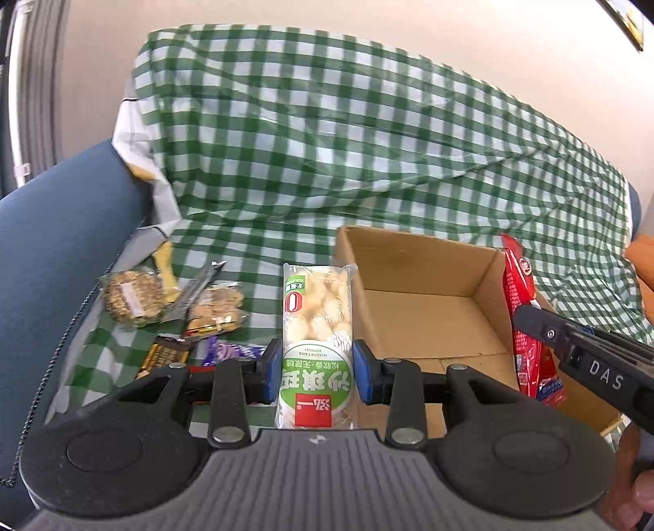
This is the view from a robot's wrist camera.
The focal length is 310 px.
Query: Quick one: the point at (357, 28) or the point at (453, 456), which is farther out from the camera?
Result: The point at (357, 28)
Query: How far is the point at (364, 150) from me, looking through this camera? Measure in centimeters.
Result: About 59.6 cm
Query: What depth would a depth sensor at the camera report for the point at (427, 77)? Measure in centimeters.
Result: About 55.9 cm
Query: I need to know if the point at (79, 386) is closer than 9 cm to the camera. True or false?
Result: False
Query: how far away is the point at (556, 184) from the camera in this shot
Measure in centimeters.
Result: About 68.4 cm
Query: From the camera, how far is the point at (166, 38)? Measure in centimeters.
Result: About 41.9 cm
